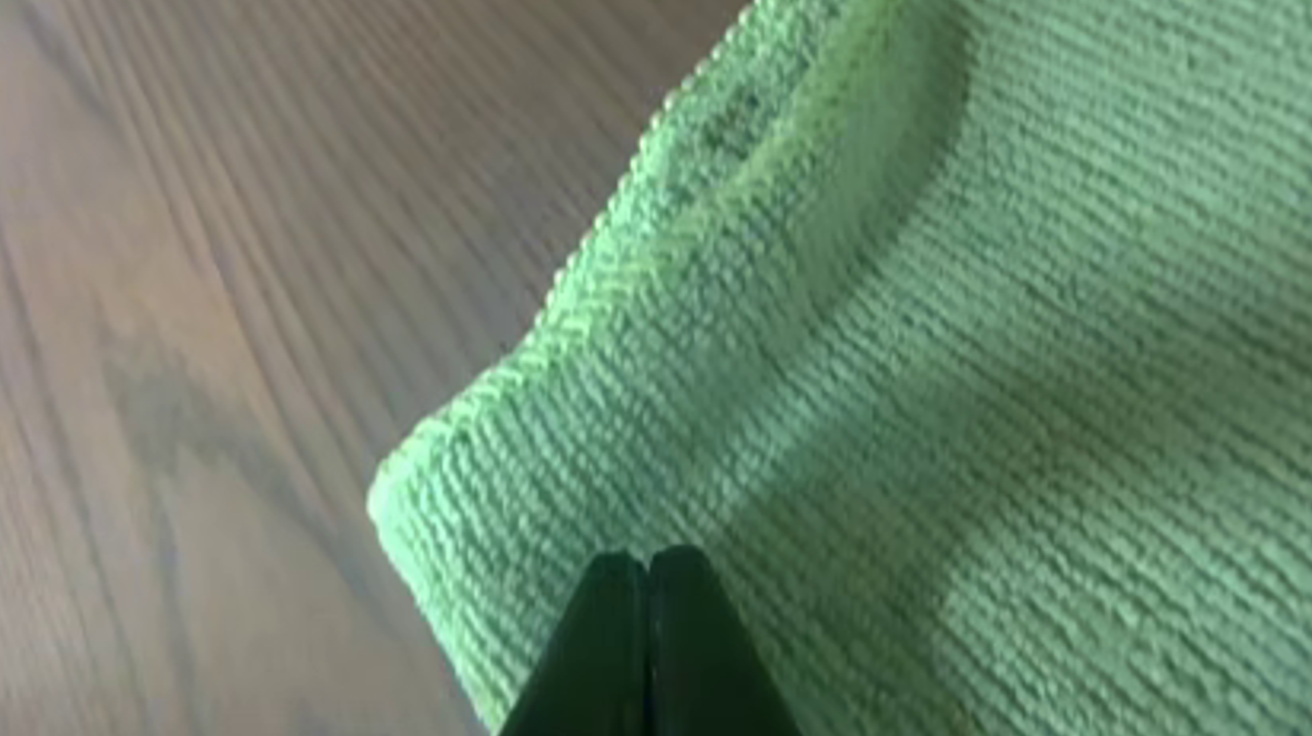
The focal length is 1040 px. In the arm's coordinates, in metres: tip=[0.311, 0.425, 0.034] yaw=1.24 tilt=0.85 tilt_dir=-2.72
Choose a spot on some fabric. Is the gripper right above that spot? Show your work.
Fabric: pixel (1100, 326)
Going straight down, the gripper lands at: (738, 598)
Error right in the image ≈ 0.036 m
Error up in the image ≈ 0.028 m
Image right, in the arm's axes = (cos(yaw), sin(yaw)) = (cos(1.24), sin(1.24)) = (0.325, 0.946)
Image up, in the arm's axes = (-sin(yaw), cos(yaw)) = (-0.946, 0.325)
Move = error right · image right + error up · image up = 0.036 · (0.325, 0.946) + 0.028 · (-0.946, 0.325) = (-0.015, 0.043) m
Goal = tip + move = (0.311, 0.425) + (-0.015, 0.043) = (0.296, 0.468) m
Distance to move = √((-0.015)² + 0.043²) = 0.046 m
Lined up (within 0.02 m)? 0.046 ≥ 0.02, so no
